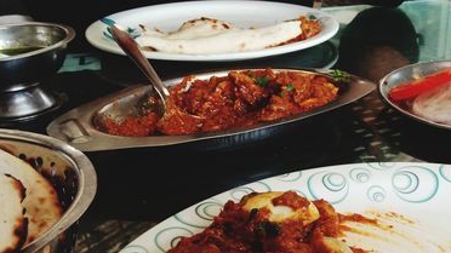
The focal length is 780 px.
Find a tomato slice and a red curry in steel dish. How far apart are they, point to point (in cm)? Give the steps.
Tomato slice: at (422, 85), depth ≈ 63.0 cm
Red curry in steel dish: at (228, 103), depth ≈ 61.9 cm
Offset across the image ≈ 15.6 cm
Depth offset = 63.0 - 61.9 = 1.1 cm
Distance = sqrt(offset across the image^2 + depth offset^2) = sqrt(15.6^2 + 1.1^2) = 15.6 cm
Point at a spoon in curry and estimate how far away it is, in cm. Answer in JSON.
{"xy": [140, 62], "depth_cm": 62.2}
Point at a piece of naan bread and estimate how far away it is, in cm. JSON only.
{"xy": [218, 38], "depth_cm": 74.9}
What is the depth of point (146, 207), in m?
0.515
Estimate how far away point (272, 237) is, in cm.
44.6
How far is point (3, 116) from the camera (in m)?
0.614
